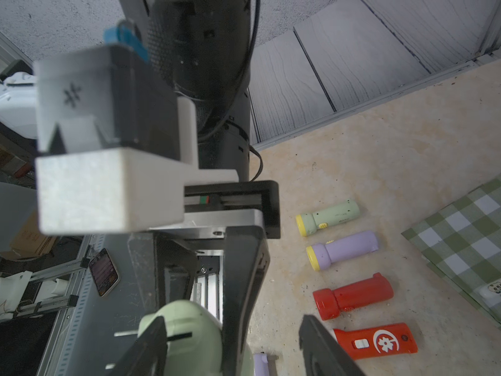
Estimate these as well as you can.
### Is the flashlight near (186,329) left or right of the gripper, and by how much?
2.3 cm to the left

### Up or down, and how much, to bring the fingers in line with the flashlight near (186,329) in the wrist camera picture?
0.4 cm down

